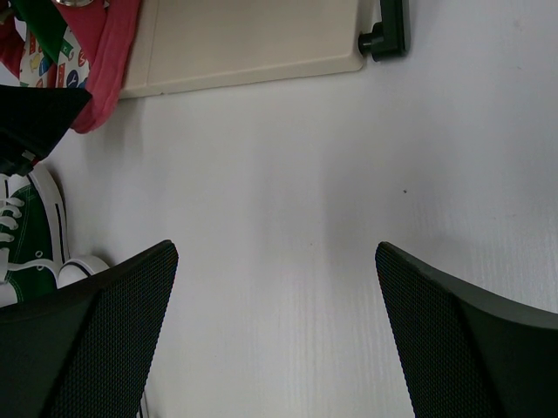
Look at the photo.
As the wrist camera sees it, which direction, right or left, brings the gripper toward contact with the pink flip-flop at [109, 61]? Answer: Left.
Which way should the camera pan to push the pink flip-flop at [109, 61] out of the frame as quickly as possible: left or right? Answer: Right.
